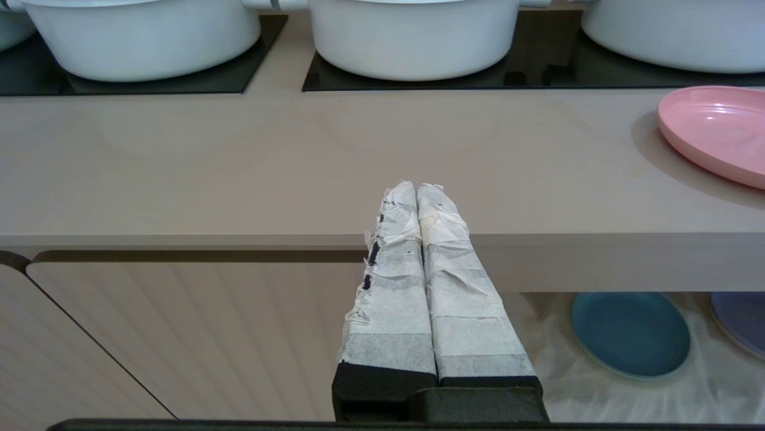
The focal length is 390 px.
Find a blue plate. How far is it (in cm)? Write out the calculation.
Pixel: (630, 327)
Edges: (577, 335), (689, 335)
Size in the image = 689 − 577 = 112 px
Real size ≈ 18.7 cm
Distance from the camera = focal length × real size ÷ size in the image = 390 × 18.7 ÷ 112 = 65.1 cm
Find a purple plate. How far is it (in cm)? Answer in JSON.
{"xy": [737, 315], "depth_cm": 64.3}
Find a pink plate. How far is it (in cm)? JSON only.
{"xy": [710, 115], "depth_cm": 41.3}
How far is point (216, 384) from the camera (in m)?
0.483
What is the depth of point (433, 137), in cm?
39.9
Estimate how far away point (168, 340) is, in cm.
41.0
